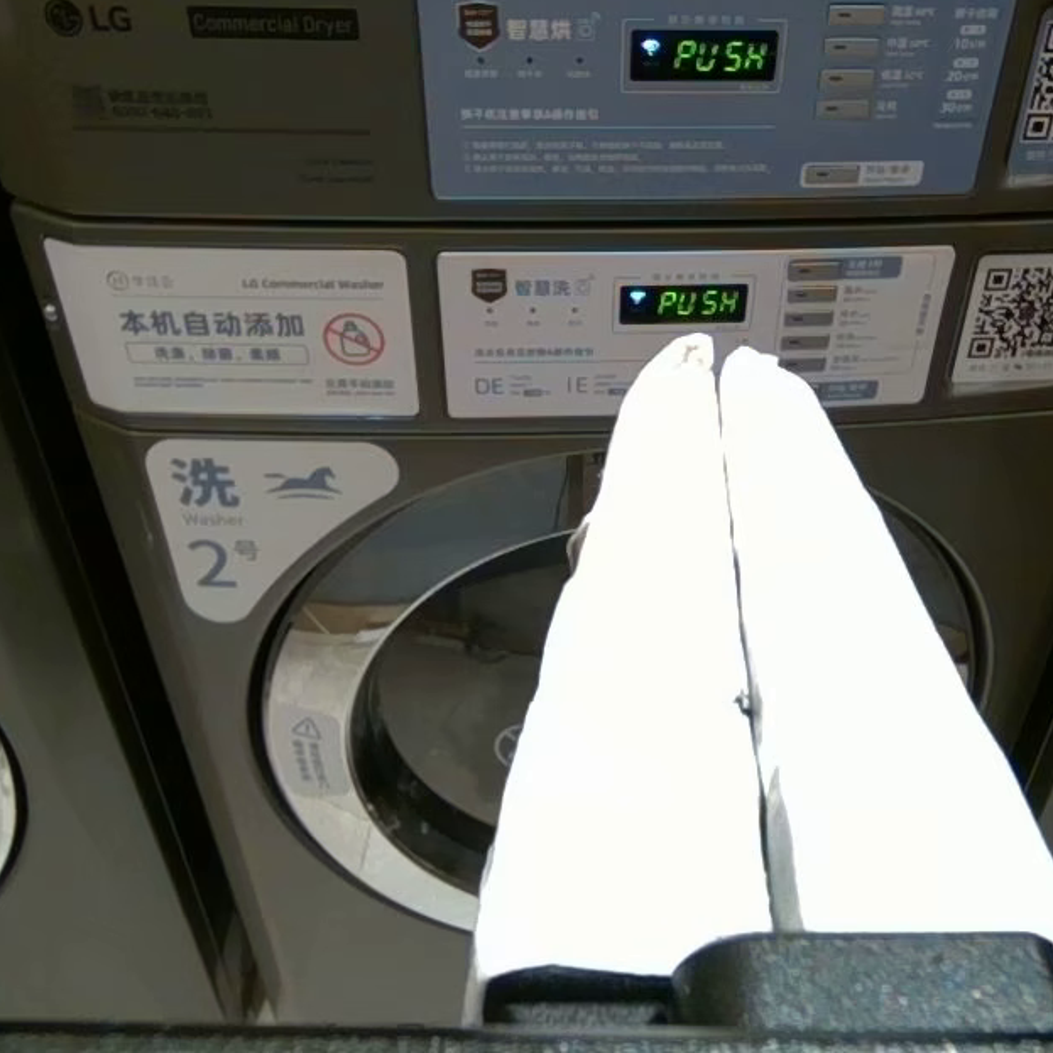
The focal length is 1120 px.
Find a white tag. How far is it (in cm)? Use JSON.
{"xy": [218, 328], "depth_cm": 59.8}
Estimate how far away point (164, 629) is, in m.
0.75
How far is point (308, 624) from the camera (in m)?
0.74
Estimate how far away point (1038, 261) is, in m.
0.62
